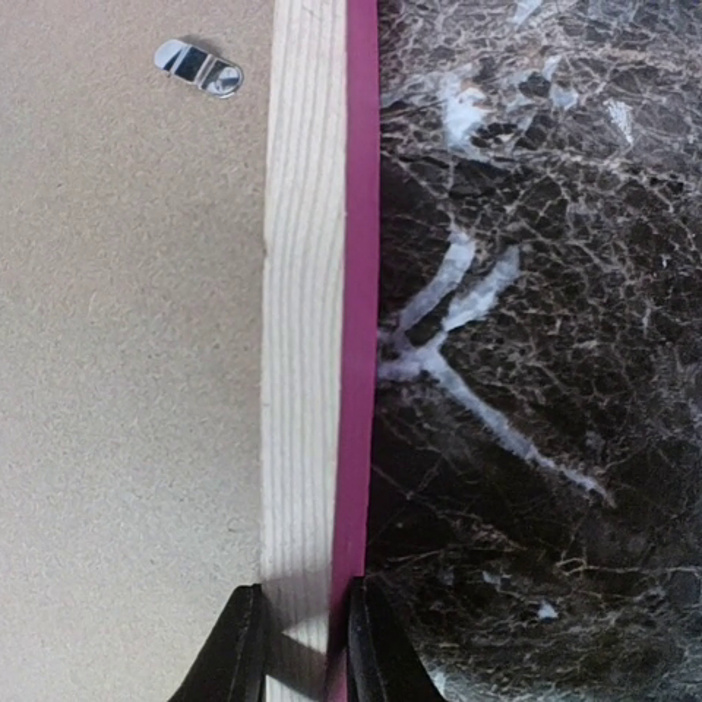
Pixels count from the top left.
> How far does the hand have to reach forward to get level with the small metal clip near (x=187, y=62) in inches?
2.1 inches.
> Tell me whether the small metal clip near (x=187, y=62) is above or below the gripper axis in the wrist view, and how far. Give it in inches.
Up 4.1 inches.
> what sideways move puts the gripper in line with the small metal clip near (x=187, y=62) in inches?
Left 1.1 inches.
